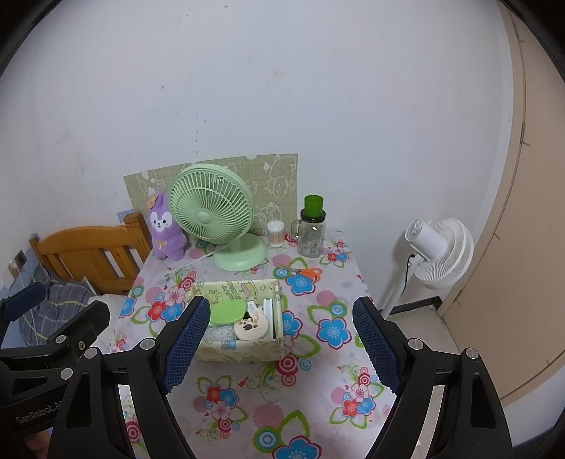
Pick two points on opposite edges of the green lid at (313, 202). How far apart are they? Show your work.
Actual size ≈ 6.6 cm
Opposite edges: (313, 218), (314, 194)
Apparent size = √((314 - 313)² + (218 - 194)²) = 24 px
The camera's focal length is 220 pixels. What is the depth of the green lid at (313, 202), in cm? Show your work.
Distance from the camera = focal length · actual size / apparent size = 220 · 6.6 / 24 = 60.5 cm
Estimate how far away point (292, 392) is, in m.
0.35
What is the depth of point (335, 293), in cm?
55.0
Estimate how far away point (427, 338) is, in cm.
107.4
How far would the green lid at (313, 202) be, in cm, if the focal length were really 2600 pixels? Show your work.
Distance from the camera = focal length · actual size / apparent size = 2600 · 6.6 / 24 = 715.0 cm
